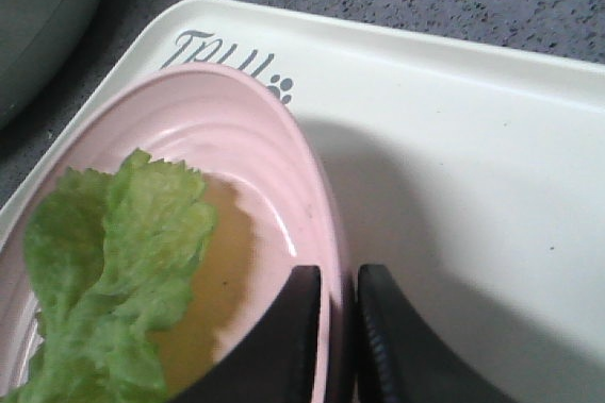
What's the camera's distance to the leaf at (117, 242)? Report lengths in meters. Leave out the unit.
Answer:
0.184
do i go right to grab the leaf at (117, 242)?
Answer:
no
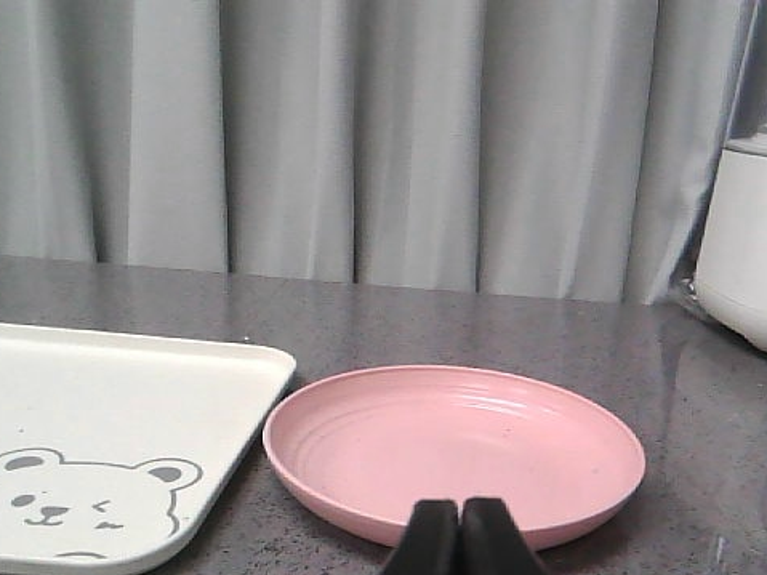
What's the camera's distance to the pink plate at (455, 450)? Report lengths in meters. Leave out the unit.
Answer:
0.447
